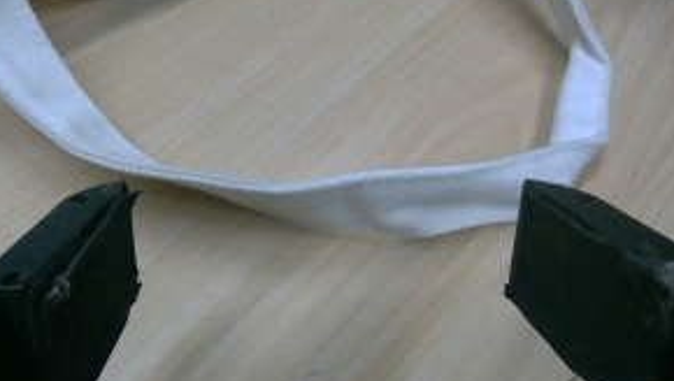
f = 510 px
Question: depth check: the surface at x=633, y=131 beyond the strap at x=349, y=200? True or false?
Answer: true

Question: farther from camera: the surface at x=208, y=242 or the surface at x=42, y=296?
Answer: the surface at x=208, y=242

Question: What's the z-distance of the surface at x=145, y=189 from the camera?
Answer: 15cm

